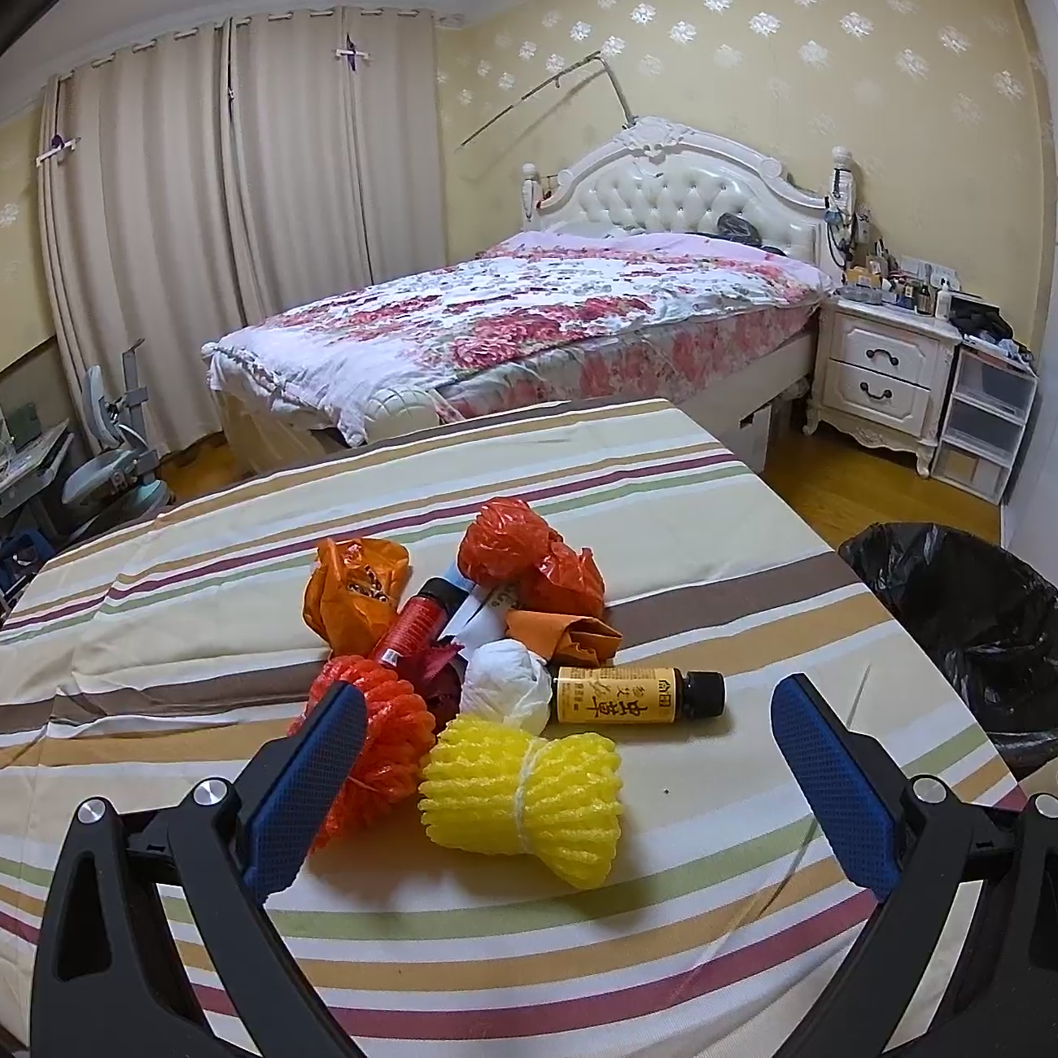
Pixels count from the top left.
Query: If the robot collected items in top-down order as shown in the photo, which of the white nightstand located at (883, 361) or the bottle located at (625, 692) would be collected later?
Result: The bottle.
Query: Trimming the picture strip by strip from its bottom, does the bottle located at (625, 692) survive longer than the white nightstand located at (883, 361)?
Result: No.
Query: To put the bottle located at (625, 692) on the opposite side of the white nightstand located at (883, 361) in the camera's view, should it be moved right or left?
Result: Right.
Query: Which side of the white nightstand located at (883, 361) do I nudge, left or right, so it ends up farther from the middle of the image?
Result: Left.
